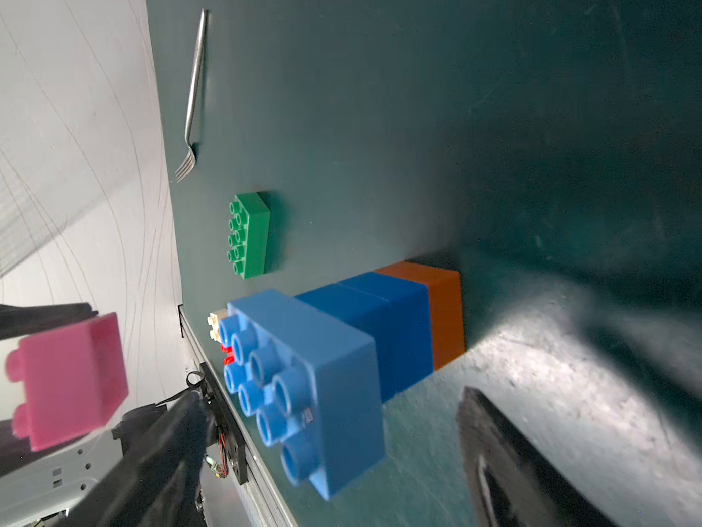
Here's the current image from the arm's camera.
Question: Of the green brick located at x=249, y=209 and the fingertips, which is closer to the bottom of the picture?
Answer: the fingertips

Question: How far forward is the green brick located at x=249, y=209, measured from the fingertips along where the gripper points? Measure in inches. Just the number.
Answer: 7

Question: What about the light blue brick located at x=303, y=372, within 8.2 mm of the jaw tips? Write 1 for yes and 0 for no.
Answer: 0

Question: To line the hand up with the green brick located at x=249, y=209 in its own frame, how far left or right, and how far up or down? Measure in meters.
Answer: 0.06 to the left, 0.03 down

